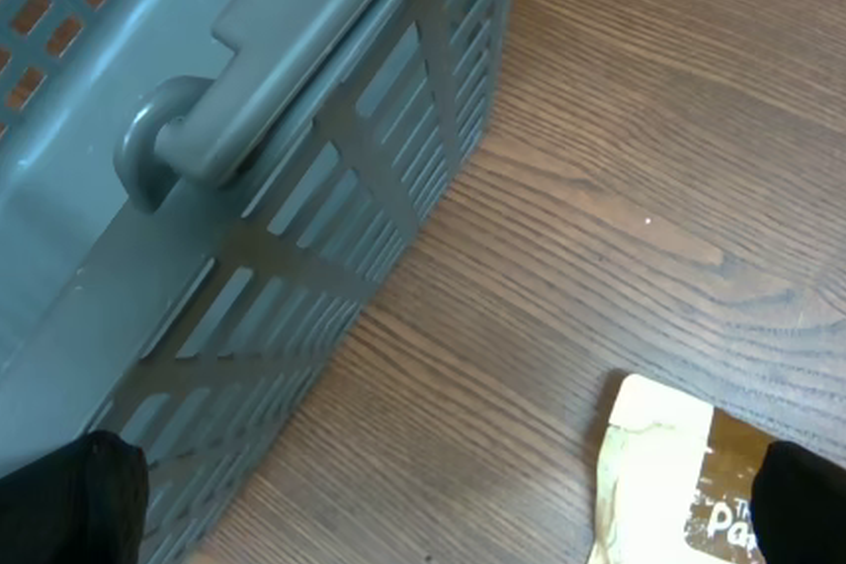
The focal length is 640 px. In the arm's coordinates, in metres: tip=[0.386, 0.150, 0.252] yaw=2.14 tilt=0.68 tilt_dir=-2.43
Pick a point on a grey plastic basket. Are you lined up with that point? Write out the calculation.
Grey plastic basket: at (165, 274)
Going straight down, the gripper lands at: (491, 408)
Gap right in the image: about -0.051 m
Gap up in the image: about 0.031 m
Image right, in the arm's axes = (cos(yaw), sin(yaw)) = (cos(2.14), sin(2.14)) = (-0.539, 0.842)
Image up, in the arm's axes = (-sin(yaw), cos(yaw)) = (-0.842, -0.539)
Move = gap right * image right + gap up * image up = -0.051 * (-0.539, 0.842) + 0.031 * (-0.842, -0.539) = (0.001, -0.060) m
New position = tip + move = (0.386, 0.150) + (0.001, -0.060) = (0.387, 0.090) m
Distance to move = sqrt(0.001^2 + (-0.060)^2) = 0.060 m
Lined up (within 0.02 m)? 0.060 >= 0.02, so no
